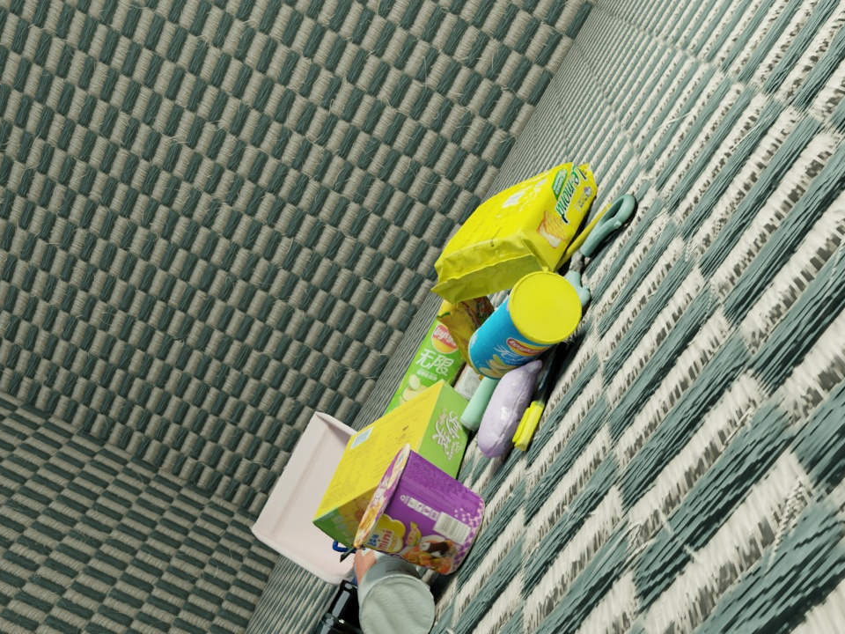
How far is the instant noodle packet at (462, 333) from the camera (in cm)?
108.3
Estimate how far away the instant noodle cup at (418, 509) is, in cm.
80.0
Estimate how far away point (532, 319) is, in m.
0.829
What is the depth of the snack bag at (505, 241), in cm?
104.1
